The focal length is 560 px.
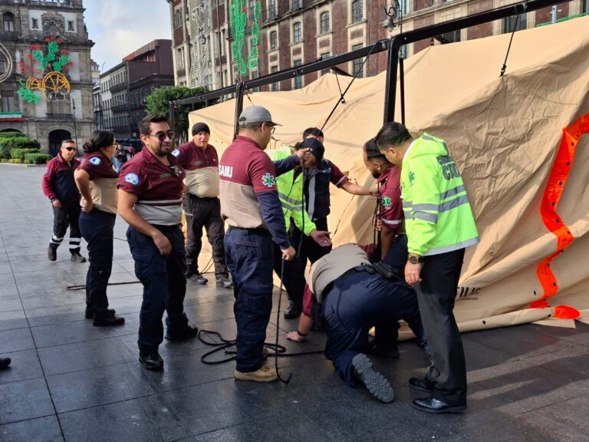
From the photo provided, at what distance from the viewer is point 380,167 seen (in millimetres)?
4527

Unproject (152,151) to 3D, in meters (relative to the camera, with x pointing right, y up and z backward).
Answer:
(-1.08, 0.53, -4.21)

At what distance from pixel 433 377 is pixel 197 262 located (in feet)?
14.0

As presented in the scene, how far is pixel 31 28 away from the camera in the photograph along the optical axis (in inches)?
2613

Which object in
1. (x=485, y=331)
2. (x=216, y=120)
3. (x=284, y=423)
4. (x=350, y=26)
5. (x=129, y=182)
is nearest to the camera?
(x=284, y=423)

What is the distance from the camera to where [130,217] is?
400 cm

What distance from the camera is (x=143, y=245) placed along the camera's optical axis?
414 centimetres

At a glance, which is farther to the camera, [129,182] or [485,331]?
[485,331]

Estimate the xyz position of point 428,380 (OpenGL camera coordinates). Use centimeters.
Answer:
(90, -107, -374)

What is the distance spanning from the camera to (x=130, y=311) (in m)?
5.80

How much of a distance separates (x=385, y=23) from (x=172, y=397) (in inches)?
1086

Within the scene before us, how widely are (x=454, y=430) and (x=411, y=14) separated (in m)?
26.5

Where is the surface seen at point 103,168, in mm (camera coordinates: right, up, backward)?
(-1896, 523, -5531)

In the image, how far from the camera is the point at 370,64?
29.4m

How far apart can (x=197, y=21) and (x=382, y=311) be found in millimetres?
53653

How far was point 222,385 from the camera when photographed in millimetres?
3932

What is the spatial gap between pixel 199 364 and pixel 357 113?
11.5 feet

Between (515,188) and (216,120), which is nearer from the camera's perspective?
(515,188)

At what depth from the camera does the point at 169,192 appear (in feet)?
14.0

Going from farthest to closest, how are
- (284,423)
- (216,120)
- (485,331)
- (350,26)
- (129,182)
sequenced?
(350,26)
(216,120)
(485,331)
(129,182)
(284,423)

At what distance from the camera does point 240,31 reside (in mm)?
42781

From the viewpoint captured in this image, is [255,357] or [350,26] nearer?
[255,357]

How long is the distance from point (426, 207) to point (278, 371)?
5.51 ft
